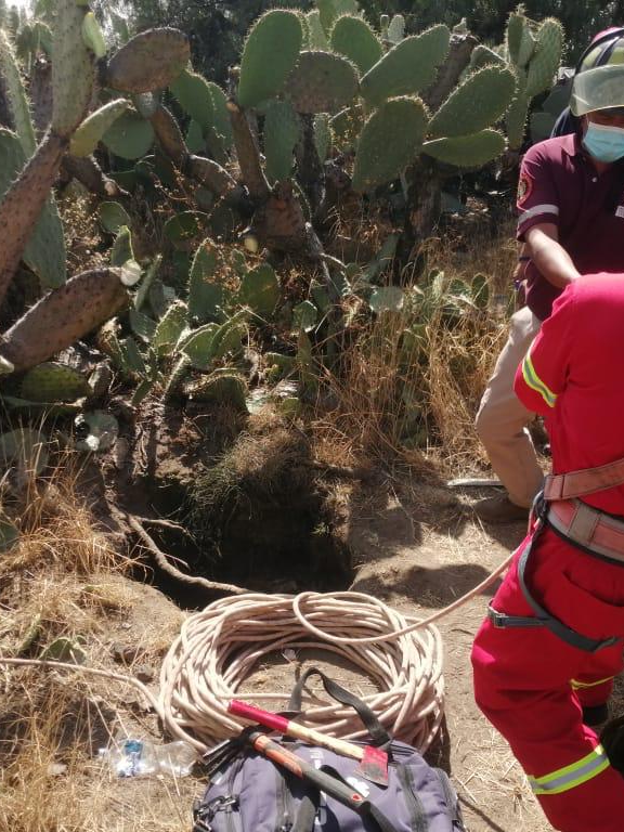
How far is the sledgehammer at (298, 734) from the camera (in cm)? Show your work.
Edge pixels: (232, 699), (387, 773)
True span across the view ≈ 42.2 cm
Apparent span = √((387 - 232)² + (773 - 699)²) = 172 px
Focal length ≈ 850 px
Distance = focal length · true span / apparent span = 850 · 42.2 / 172 = 208.5 cm
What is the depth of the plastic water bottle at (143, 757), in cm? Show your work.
Edge pixels: (100, 757), (198, 757)
True span across the view ≈ 27.3 cm
Apparent span = 198 - 100 = 98 px
Distance = focal length · true span / apparent span = 850 · 27.3 / 98 = 236.8 cm
